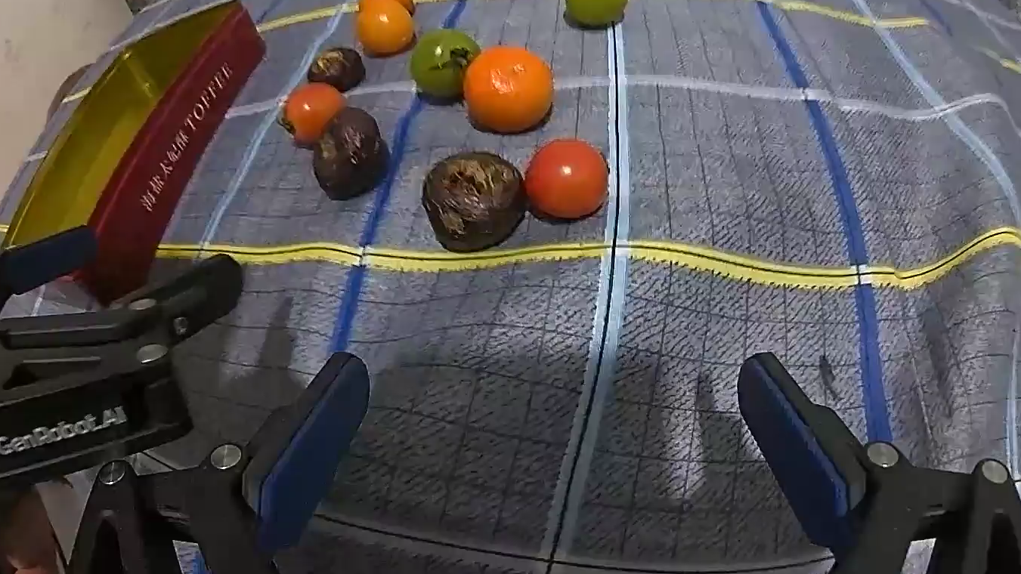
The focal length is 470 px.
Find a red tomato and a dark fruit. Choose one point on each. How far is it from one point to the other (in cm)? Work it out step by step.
Red tomato: pixel (565, 174), depth ≈ 16.8 cm
Dark fruit: pixel (473, 198), depth ≈ 16.8 cm
Difference across the image ≈ 3.5 cm
Depth difference = 16.8 − 16.8 = 0.0 cm
Total distance = √(difference across the image² + depth difference²) = √(3.5² + 0.0²) = 3.5 cm
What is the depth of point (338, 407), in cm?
8.8
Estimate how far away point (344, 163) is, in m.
0.19
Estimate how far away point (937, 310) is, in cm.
14.2
